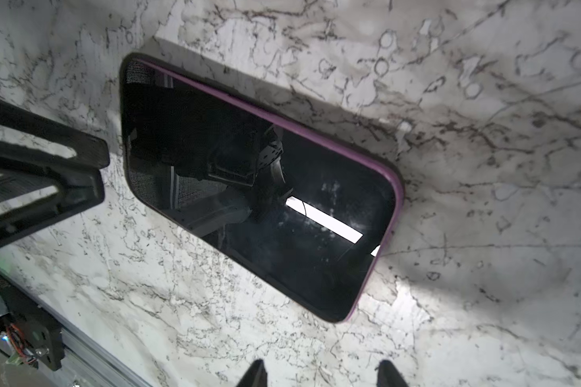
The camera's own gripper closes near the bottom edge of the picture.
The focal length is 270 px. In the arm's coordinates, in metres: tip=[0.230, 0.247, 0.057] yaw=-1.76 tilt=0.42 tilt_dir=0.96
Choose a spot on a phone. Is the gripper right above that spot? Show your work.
Phone: pixel (290, 201)
Where the gripper would land: (344, 325)
Error right in the picture ≈ -0.026 m
Error up in the picture ≈ 0.051 m
Picture right, in the arm's axes = (cos(yaw), sin(yaw)) = (cos(-1.76), sin(-1.76)) = (-0.188, -0.982)
Picture up, in the arm's axes = (-sin(yaw), cos(yaw)) = (0.982, -0.188)
Move = error right × picture right + error up × picture up = -0.026 × (-0.188, -0.982) + 0.051 × (0.982, -0.188) = (0.055, 0.016) m
Target = tip + move = (0.230, 0.247) + (0.055, 0.016) = (0.285, 0.263) m
Length of the move = √(0.055² + 0.016²) = 0.057 m
Lined up (within 0.02 m)? 0.057 ≥ 0.02, so no
